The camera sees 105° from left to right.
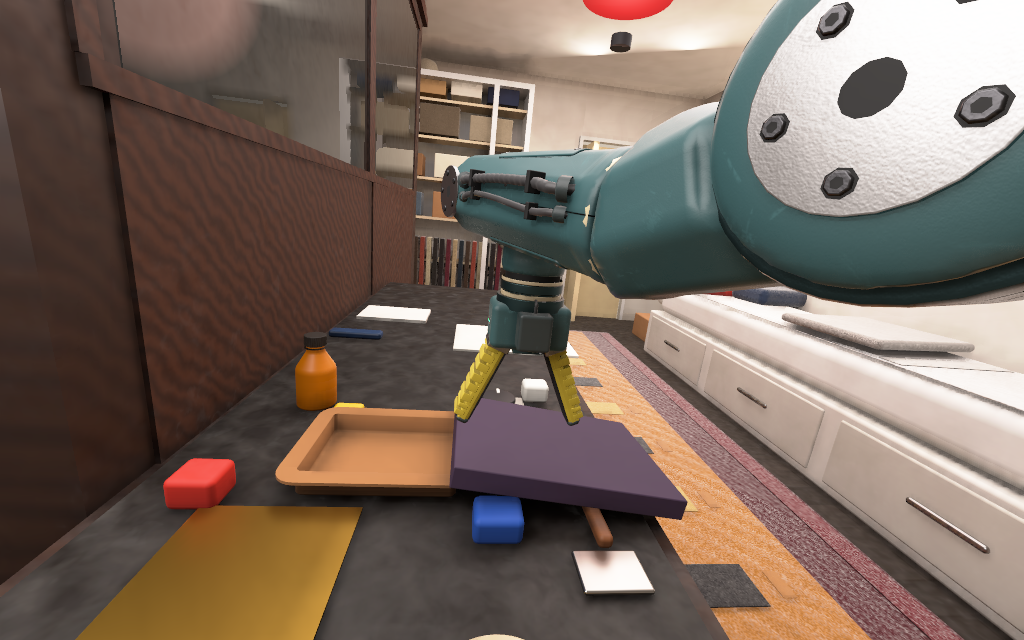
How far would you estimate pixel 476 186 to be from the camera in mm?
280

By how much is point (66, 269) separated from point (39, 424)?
166 mm

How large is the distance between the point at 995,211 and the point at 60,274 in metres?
0.632

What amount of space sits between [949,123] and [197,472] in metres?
0.625

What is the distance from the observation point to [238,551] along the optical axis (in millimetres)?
400

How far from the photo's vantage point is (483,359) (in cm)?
40.2

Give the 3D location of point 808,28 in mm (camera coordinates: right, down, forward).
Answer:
(69, -68, 92)

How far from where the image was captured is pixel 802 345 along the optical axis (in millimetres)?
2142

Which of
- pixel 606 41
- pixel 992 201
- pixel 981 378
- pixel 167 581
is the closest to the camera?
pixel 992 201

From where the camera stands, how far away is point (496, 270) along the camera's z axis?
14.422 feet

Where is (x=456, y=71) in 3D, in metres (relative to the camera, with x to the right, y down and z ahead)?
(-0.604, -2.703, 4.281)

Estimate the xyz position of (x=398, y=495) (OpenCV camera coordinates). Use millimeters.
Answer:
(-145, 225, 504)

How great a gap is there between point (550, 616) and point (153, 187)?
672 mm

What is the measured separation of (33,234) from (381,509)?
0.440m

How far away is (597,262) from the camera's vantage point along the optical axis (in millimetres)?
179

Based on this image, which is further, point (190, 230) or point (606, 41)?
point (606, 41)

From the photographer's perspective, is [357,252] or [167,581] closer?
[167,581]

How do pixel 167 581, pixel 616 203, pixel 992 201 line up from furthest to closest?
pixel 167 581
pixel 616 203
pixel 992 201

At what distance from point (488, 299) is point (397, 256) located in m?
0.739

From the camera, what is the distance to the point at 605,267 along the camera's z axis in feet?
0.581

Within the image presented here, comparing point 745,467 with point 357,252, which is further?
point 745,467

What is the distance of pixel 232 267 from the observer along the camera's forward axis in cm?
67.2

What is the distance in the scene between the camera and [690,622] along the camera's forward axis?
37.9 cm
